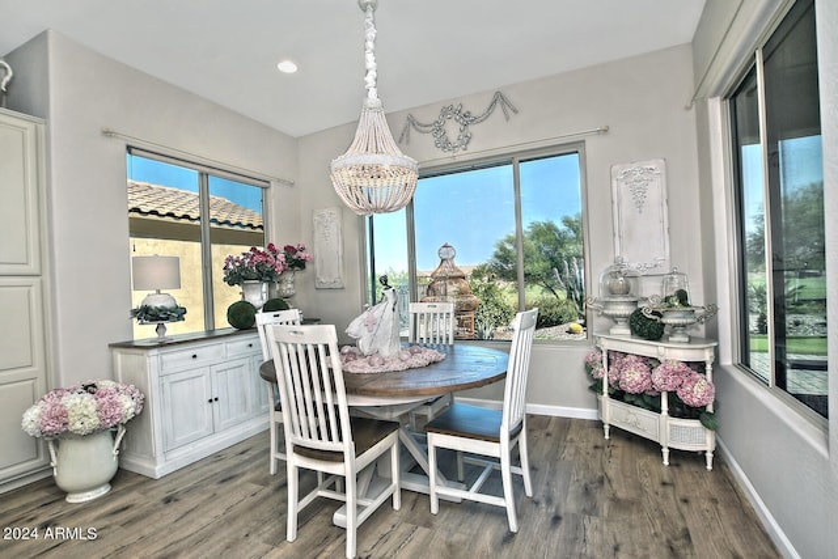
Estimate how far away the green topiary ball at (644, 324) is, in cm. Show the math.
Opposite edges: (629, 316), (661, 338)
Actual size ≈ 27.3 cm
Apparent size = √((661 − 629)² + (338 − 316)²) = 39 px
Focal length ≈ 420 px
Depth = focal length × actual size / apparent size = 420 × 27.3 / 39 = 294.0 cm
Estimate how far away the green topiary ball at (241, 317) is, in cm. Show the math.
Opposite edges: (226, 312), (257, 312)
Actual size ≈ 26.5 cm
Apparent size = 257 − 226 = 31 px
Depth = focal length × actual size / apparent size = 420 × 26.5 / 31 = 359.0 cm
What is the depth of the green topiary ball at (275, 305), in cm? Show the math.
Opposite edges: (262, 307), (289, 305)
Actual size ≈ 25.3 cm
Apparent size = √((289 − 262)² + (307 − 305)²) = 27 px
Depth = focal length × actual size / apparent size = 420 × 25.3 / 27 = 393.6 cm
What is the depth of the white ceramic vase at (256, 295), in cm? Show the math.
Opposite edges: (256, 279), (257, 310)
Actual size ≈ 28.7 cm
Apparent size = √((257 − 256)² + (310 − 279)²) = 31 px
Depth = focal length × actual size / apparent size = 420 × 28.7 / 31 = 388.8 cm
